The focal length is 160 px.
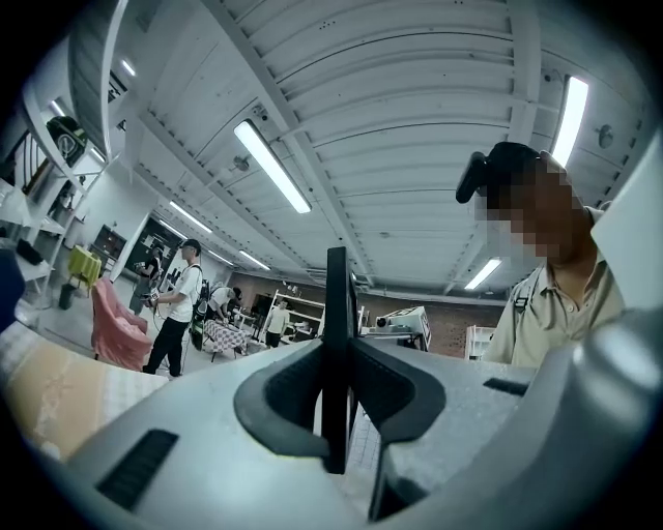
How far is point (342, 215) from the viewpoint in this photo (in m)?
2.225

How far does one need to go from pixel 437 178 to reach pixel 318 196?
1388 mm

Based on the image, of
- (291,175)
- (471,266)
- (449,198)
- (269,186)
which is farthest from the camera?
(471,266)

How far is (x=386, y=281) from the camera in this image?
4.096 meters

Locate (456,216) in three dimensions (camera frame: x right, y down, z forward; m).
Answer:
(1.643, -0.629, 1.726)

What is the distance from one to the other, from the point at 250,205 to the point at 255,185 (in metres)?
0.656

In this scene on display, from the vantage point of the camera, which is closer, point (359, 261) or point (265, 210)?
point (265, 210)

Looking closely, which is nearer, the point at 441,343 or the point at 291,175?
the point at 291,175

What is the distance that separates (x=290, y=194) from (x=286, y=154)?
50.8 cm

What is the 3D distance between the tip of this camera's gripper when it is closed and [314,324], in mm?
4620

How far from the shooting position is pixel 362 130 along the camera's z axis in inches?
47.16

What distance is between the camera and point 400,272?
3.664 metres

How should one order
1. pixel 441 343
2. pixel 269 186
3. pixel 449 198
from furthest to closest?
pixel 441 343, pixel 269 186, pixel 449 198

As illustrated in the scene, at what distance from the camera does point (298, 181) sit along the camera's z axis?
1.979 m

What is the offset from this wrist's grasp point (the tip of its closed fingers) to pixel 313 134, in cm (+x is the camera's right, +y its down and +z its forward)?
(-21.0, -138.6, 121.5)

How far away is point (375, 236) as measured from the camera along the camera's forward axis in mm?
2667

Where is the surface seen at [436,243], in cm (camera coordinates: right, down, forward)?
(173.8, -33.8, 234.0)

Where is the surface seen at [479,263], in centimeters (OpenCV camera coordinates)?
(280.5, -0.7, 236.3)

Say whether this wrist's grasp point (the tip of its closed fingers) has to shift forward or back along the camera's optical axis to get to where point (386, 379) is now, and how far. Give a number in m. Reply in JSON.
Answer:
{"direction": "back", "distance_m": 0.043}

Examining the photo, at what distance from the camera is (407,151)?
49.21 inches

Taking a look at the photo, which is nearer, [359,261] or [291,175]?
[291,175]

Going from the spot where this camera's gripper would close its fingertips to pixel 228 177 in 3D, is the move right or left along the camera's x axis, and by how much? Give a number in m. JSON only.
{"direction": "left", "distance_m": 1.407}

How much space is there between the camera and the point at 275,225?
3.197 meters

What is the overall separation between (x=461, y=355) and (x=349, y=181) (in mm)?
4538

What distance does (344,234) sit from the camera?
96.75 inches

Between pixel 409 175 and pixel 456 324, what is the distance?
3880 millimetres

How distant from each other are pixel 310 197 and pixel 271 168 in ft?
2.822
